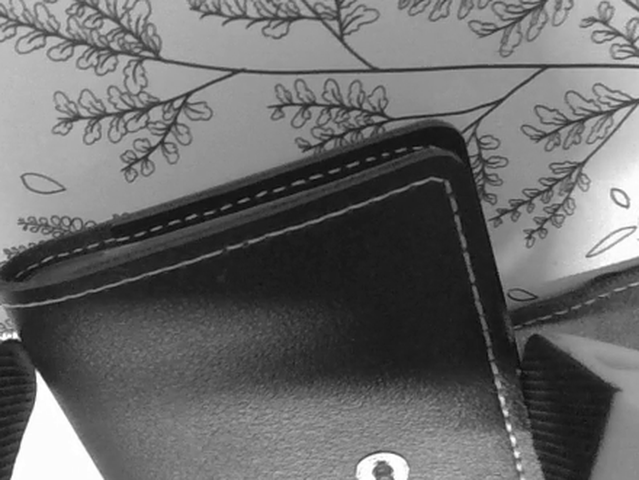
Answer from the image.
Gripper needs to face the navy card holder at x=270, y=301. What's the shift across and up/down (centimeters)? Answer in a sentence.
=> Slide 0.0 centimetres to the left and 1.7 centimetres up.
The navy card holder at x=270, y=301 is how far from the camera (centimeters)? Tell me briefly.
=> 8.3 centimetres from the camera.
